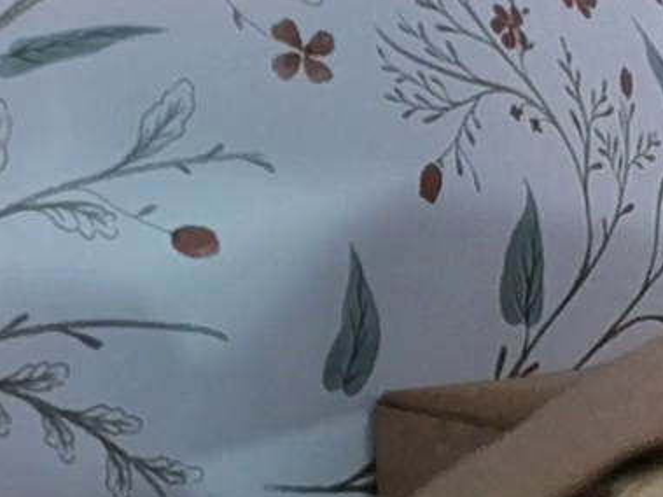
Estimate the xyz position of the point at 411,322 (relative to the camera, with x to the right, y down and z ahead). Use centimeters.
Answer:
(1.6, 1.4, 11.4)

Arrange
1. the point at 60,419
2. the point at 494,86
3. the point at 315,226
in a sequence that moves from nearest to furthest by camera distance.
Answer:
the point at 60,419, the point at 315,226, the point at 494,86

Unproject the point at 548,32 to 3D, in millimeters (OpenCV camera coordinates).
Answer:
(57, -56, 143)

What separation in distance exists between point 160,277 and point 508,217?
0.076 m

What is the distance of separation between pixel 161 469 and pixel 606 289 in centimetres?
11.4

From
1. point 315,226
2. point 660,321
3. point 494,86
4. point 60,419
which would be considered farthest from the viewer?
point 660,321

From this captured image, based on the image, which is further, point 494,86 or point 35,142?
point 494,86

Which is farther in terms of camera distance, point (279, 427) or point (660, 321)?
point (660, 321)

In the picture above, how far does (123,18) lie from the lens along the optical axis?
3.74 inches

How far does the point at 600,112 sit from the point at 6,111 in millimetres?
141

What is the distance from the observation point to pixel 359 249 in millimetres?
111

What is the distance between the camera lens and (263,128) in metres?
0.105

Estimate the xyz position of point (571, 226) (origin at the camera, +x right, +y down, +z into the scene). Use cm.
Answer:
(5.8, -0.6, 13.7)

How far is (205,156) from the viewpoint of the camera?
0.099m

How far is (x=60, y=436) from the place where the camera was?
3.30 inches

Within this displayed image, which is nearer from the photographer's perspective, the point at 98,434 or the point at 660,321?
the point at 98,434

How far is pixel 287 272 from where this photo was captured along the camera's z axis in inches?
4.09

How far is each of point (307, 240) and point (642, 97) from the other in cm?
12.0

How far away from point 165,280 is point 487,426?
5.6cm

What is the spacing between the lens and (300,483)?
101mm

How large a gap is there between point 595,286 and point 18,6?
14.0 cm

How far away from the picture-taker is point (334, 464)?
104mm

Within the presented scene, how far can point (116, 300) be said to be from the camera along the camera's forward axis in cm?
9.0
